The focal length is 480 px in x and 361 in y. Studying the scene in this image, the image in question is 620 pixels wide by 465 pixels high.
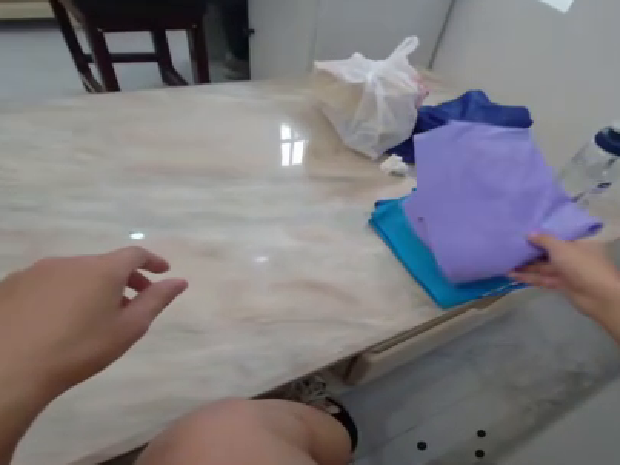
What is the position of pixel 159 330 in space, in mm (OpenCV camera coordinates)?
(-162, 146, 562)

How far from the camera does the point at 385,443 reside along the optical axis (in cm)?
85.4

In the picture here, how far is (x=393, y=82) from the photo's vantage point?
77.2 centimetres

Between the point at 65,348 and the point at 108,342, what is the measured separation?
24 millimetres

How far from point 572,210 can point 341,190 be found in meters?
0.35

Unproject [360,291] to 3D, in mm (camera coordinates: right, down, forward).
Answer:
(63, 99, 596)

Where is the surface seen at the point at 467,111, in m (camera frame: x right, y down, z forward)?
(0.285, -0.289, 0.865)

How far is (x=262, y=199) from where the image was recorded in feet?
2.45

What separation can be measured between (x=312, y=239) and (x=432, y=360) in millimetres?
607

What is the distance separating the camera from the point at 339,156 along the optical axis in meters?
0.83

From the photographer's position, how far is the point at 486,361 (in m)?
1.03

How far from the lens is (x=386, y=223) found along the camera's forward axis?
68.6cm

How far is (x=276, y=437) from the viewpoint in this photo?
0.34 meters

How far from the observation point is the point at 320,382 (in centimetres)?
78.2

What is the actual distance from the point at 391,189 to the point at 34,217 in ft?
1.57

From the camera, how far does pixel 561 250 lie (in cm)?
44.9

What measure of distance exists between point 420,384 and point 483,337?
233mm
